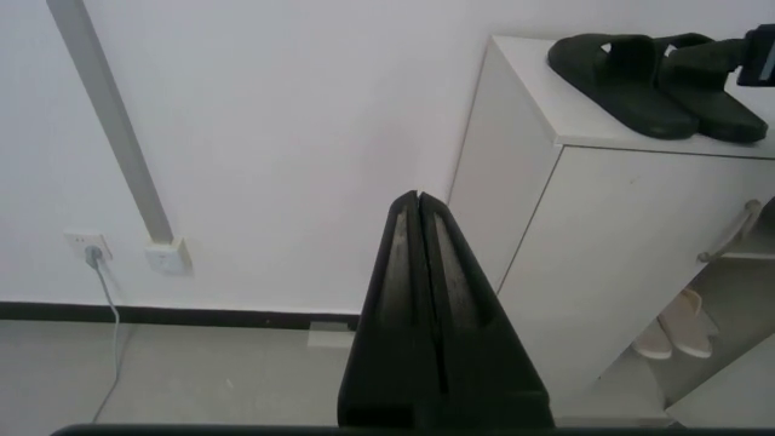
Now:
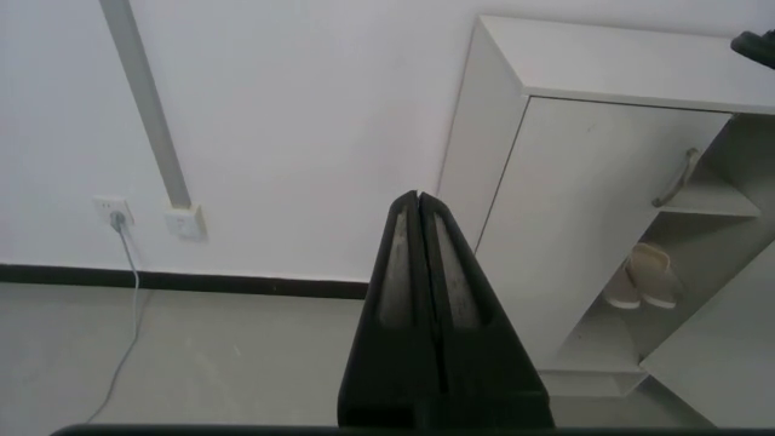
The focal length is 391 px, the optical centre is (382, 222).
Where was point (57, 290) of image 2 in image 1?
[31, 326]
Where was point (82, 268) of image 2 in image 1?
[58, 303]
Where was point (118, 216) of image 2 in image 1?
[93, 251]
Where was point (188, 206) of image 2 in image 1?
[170, 241]
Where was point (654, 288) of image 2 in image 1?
[687, 334]
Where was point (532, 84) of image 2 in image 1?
[567, 132]
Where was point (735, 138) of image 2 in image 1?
out of view
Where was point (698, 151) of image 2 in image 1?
[759, 204]
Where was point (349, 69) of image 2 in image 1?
[345, 94]
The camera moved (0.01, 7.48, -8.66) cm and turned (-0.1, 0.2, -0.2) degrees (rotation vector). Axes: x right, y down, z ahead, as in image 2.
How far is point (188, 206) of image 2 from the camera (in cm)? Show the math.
In image 1: (170, 241)
Lens distortion: small
With the camera's turn undone = (170, 241) rotated by (0.1, -0.2, 0.2) degrees = (168, 240)
Shift in y = 240 − 206 = 34 px
Pixels from centre = 240 − 222 = 18 px
Depth = (focal length × move down − pixels from centre × move ahead) / shift = (391 × 7.48 − 18 × (-8.66)) / 34 = (2924.68 − (-155.88)) / 34 = 3080.56 / 34 = 90.6 cm
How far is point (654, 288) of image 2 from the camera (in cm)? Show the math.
In image 1: (687, 334)
Lens distortion: too large to triangulate
Depth by eye ≈ 82.4 cm
